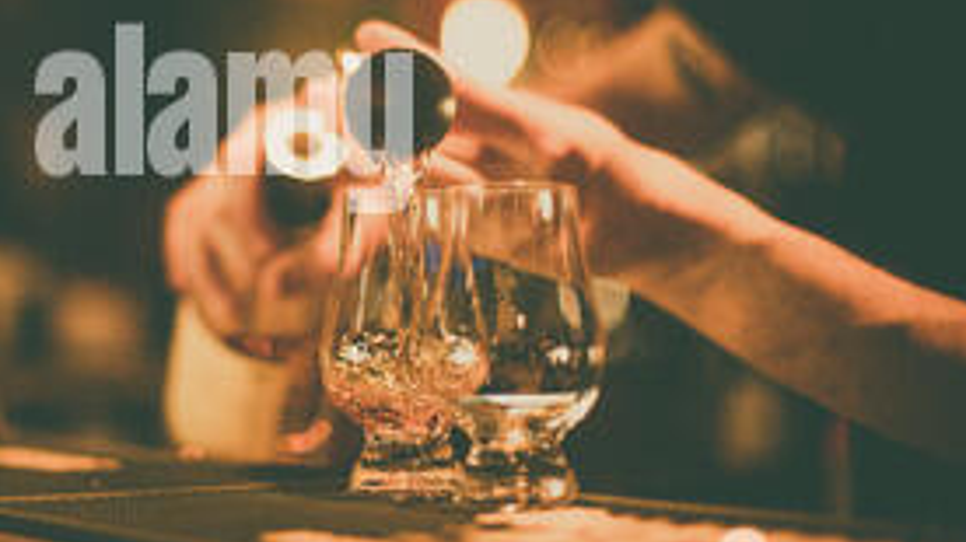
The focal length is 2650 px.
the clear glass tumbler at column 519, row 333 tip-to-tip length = 11.4 centimetres
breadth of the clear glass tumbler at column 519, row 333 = 6.2 centimetres
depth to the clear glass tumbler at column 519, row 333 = 91.4 centimetres
